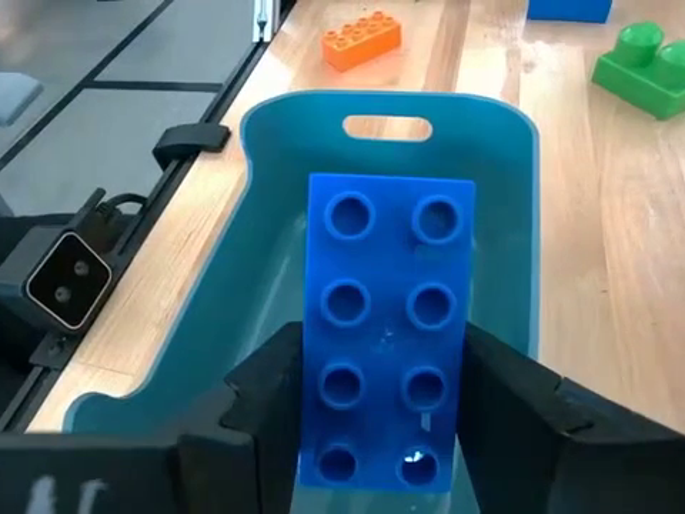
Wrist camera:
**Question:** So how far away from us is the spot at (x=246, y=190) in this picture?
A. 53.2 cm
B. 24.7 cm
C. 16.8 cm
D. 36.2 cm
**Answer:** B

